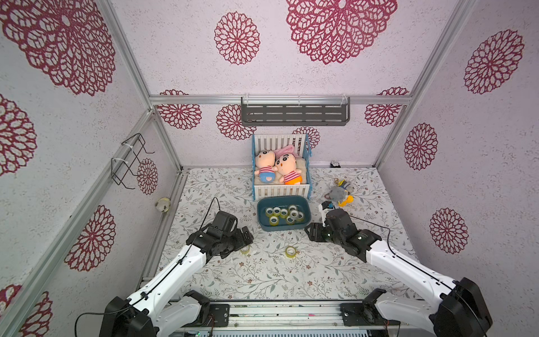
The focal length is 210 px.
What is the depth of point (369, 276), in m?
0.847
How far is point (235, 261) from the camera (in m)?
0.891
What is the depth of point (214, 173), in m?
1.215
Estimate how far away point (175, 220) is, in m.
1.015
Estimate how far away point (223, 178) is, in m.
1.194
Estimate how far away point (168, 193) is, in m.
1.186
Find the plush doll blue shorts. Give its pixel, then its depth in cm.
(265, 162), 108.2 cm
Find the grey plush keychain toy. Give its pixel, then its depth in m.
(336, 193), 1.036 m
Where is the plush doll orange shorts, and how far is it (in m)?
(286, 166), 1.041 m
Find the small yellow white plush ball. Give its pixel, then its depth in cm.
(163, 204), 104.7 cm
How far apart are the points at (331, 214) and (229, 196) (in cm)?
61.7
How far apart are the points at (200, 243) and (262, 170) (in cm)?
58.7
